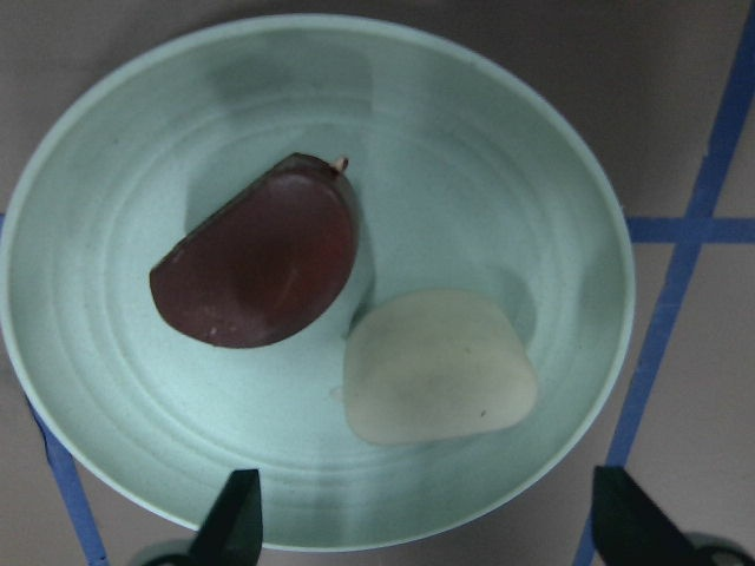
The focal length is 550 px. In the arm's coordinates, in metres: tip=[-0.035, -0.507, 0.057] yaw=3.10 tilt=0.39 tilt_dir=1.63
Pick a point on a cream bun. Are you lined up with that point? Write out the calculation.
Cream bun: pixel (437, 368)
Spot straight below the gripper: (417, 440)
Gap right in the picture ≈ 0.006 m
Gap up in the picture ≈ 0.027 m
Picture right, in the arm's axes = (cos(yaw), sin(yaw)) = (cos(3.10), sin(3.10)) = (-0.999, 0.042)
Picture up, in the arm's axes = (-sin(yaw), cos(yaw)) = (-0.042, -0.999)
Move = gap right × picture right + gap up × picture up = 0.006 × (-0.999, 0.042) + 0.027 × (-0.042, -0.999) = (-0.007, -0.027) m
Target = tip + move = (-0.035, -0.507) + (-0.007, -0.027) = (-0.042, -0.534) m
Distance to move = √((-0.007)² + (-0.027)²) = 0.028 m
Lined up (within 0.02 m)? 0.028 ≥ 0.02, so no
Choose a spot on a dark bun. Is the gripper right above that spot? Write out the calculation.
Dark bun: pixel (260, 272)
Spot straight below the gripper: (417, 440)
Gap right in the picture ≈ -0.043 m
Gap up in the picture ≈ 0.061 m
Picture right, in the arm's axes = (cos(yaw), sin(yaw)) = (cos(3.10), sin(3.10)) = (-0.999, 0.042)
Picture up, in the arm's axes = (-sin(yaw), cos(yaw)) = (-0.042, -0.999)
Move = gap right × picture right + gap up × picture up = -0.043 × (-0.999, 0.042) + 0.061 × (-0.042, -0.999) = (0.040, -0.063) m
Target = tip + move = (-0.035, -0.507) + (0.040, -0.063) = (0.005, -0.570) m
Distance to move = √(0.040² + (-0.063)²) = 0.075 m
Lined up (within 0.02 m)? 0.075 ≥ 0.02, so no
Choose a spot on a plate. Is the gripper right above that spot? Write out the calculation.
Plate: pixel (472, 152)
Spot straight below the gripper: (417, 440)
Gap right in the picture ≈ 0.020 m
Gap up in the picture ≈ 0.083 m
Picture right, in the arm's axes = (cos(yaw), sin(yaw)) = (cos(3.10), sin(3.10)) = (-0.999, 0.042)
Picture up, in the arm's axes = (-sin(yaw), cos(yaw)) = (-0.042, -0.999)
Move = gap right × picture right + gap up × picture up = 0.020 × (-0.999, 0.042) + 0.083 × (-0.042, -0.999) = (-0.023, -0.082) m
Target = tip + move = (-0.035, -0.507) + (-0.023, -0.082) = (-0.058, -0.589) m
Distance to move = √((-0.023)² + (-0.082)²) = 0.085 m
Lined up (within 0.02 m)? 0.085 ≥ 0.02, so no
